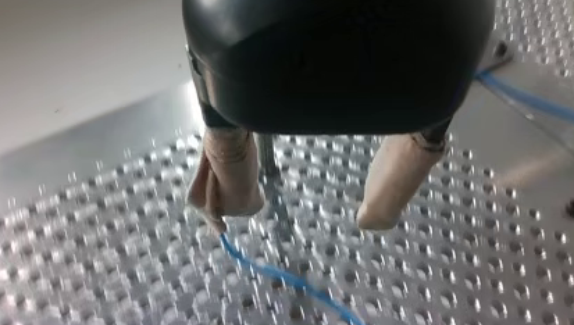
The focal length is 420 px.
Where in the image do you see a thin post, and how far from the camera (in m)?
(270, 168), 0.300 m

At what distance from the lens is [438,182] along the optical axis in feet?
0.97

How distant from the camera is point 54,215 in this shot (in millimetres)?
280

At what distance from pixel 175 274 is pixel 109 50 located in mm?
237

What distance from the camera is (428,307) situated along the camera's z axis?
0.788 feet

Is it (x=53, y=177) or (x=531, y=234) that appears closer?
(x=531, y=234)

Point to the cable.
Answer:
(284, 278)

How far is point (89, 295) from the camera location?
247 millimetres

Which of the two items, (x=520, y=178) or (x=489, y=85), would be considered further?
(x=489, y=85)

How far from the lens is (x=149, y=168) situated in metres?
0.30

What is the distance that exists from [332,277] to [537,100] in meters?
0.23

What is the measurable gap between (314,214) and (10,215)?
0.20m

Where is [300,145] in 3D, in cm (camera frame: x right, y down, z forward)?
(1.0, -1.3, 31.8)

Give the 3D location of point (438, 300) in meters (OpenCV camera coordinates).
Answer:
(0.088, 0.080, 0.243)

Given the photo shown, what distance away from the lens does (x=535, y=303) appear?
0.24m

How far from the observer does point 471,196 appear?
11.33 inches

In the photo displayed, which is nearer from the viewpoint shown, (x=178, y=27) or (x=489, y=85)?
(x=489, y=85)

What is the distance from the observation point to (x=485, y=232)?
27.0 centimetres

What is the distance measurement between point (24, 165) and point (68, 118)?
0.166ft
